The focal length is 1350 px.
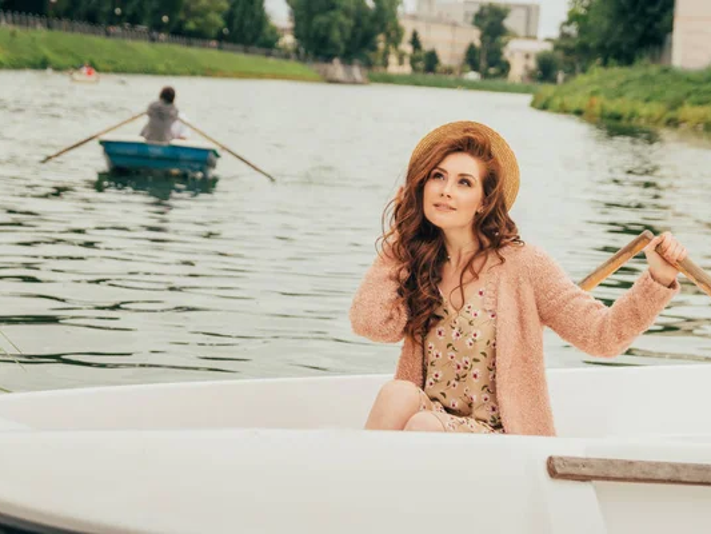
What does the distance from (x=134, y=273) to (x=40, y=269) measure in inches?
25.1

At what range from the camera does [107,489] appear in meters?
2.97

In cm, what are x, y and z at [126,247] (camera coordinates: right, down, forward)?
(-179, -15, 1055)

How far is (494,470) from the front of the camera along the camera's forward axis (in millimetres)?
2978

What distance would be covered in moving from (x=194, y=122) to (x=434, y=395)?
83.6 feet

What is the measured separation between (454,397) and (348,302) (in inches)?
203

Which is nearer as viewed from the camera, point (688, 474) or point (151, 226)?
point (688, 474)

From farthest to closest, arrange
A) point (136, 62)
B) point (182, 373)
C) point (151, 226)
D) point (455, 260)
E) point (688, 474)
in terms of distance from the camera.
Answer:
point (136, 62) > point (151, 226) > point (182, 373) > point (455, 260) > point (688, 474)

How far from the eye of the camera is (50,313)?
7.75 metres

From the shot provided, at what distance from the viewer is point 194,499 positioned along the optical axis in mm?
2944

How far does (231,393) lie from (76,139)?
58.3 feet

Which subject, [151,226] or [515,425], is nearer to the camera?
[515,425]

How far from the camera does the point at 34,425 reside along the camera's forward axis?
3601 millimetres

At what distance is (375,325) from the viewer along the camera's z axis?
344 cm

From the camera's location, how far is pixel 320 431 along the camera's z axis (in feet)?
10.1

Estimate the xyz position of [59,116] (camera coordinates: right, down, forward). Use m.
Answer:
(-5.64, -2.86, 25.69)

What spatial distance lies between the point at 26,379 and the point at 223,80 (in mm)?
63414

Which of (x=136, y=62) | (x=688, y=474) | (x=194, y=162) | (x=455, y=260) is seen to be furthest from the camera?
(x=136, y=62)

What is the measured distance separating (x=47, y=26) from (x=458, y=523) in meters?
61.5

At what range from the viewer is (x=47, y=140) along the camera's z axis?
799 inches

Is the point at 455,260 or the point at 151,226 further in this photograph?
the point at 151,226

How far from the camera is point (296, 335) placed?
7437 mm

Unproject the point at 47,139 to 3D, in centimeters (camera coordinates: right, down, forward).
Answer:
(-469, -194, 2052)
